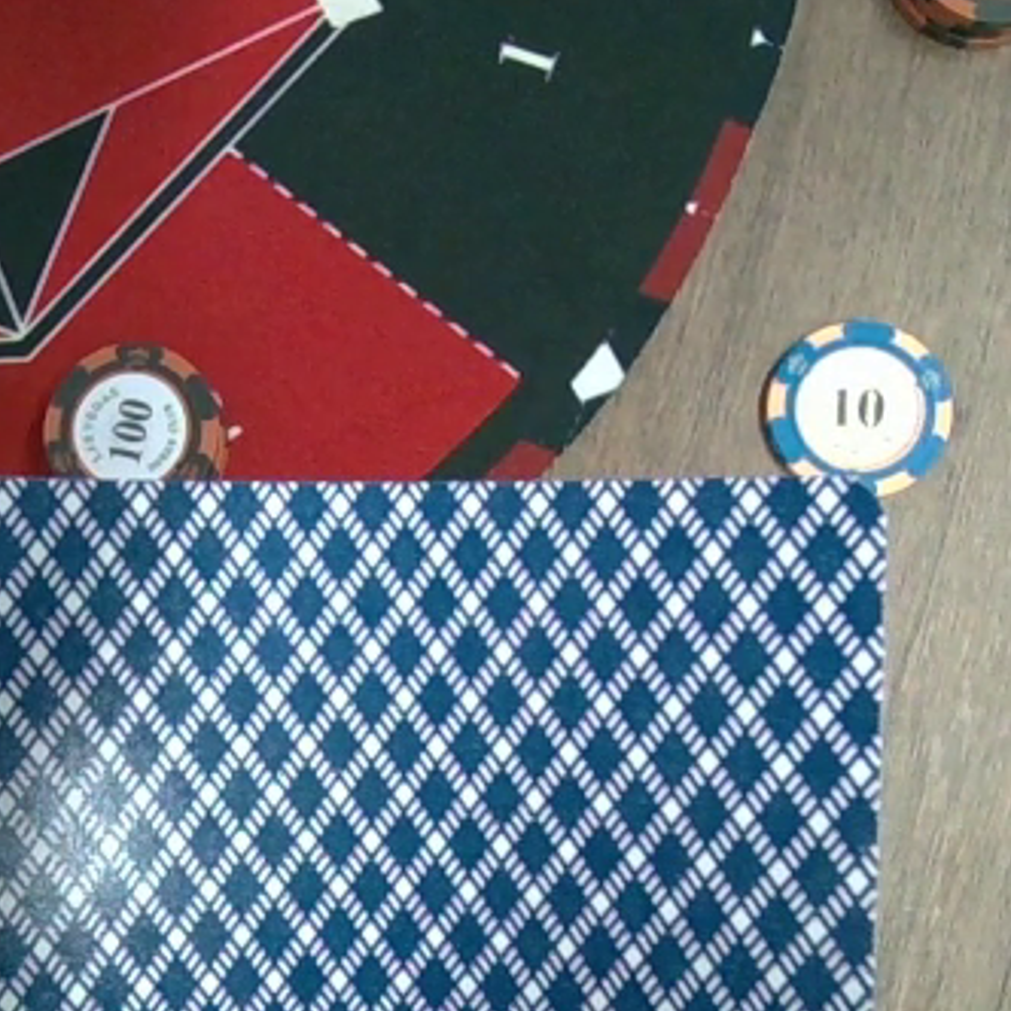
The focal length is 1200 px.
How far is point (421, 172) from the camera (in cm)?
27.6
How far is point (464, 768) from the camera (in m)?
0.071
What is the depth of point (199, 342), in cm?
27.9
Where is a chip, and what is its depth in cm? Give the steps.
Position in the image: (860, 400)
Endpoints: (771, 380), (951, 426)
Apparent size = √((951 - 771)² + (426 - 380)²) = 186 px
Physical size ≈ 4.0 cm
Distance = focal length · physical size / apparent size = 1200 · 4.0 / 186 = 25.8 cm
